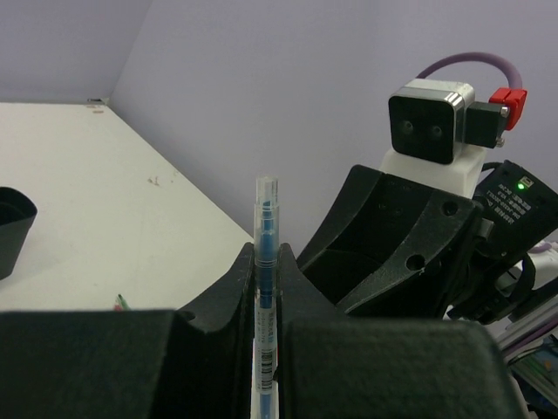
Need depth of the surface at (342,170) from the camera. 28 in.
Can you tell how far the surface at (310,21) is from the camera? 26 in.
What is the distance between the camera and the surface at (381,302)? 6 in.
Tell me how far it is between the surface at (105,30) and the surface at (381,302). 32 in.
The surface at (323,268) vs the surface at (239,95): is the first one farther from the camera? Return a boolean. False
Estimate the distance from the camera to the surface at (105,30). 28 in.
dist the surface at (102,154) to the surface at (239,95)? 12 in.
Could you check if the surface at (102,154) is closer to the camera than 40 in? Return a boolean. True
